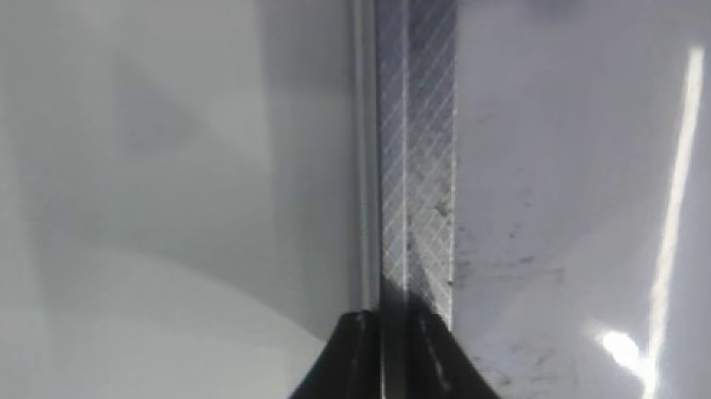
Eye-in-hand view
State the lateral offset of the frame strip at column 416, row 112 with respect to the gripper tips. About 4 mm to the right.
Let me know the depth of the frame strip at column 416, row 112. 106 mm.
